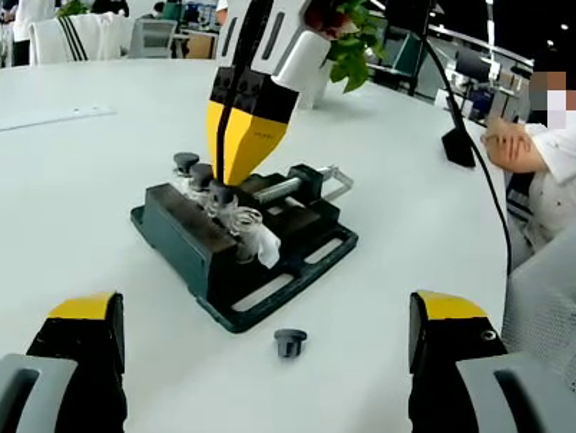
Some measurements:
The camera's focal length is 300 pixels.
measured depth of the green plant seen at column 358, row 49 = 23.0 inches
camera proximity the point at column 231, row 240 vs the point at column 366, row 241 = the point at column 231, row 240
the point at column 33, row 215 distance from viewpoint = 7.5 inches
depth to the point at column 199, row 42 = 147.6 inches
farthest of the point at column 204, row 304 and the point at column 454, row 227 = the point at column 454, row 227
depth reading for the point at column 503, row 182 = 23.0 inches
